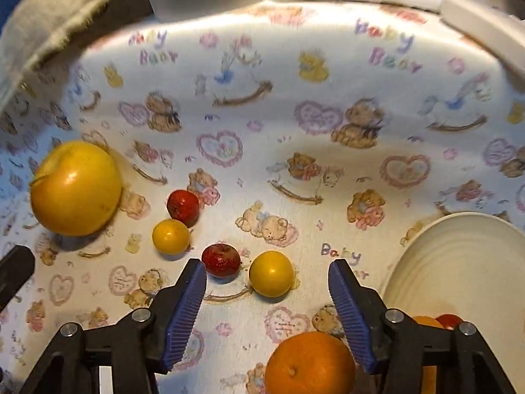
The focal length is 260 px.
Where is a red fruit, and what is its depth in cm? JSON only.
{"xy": [221, 260], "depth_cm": 16.4}
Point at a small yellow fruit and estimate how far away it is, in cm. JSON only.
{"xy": [271, 274], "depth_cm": 15.4}
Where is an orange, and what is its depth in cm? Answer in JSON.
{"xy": [309, 374], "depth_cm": 10.2}
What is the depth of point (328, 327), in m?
0.150
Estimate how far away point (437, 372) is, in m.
0.059
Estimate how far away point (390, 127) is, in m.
0.138
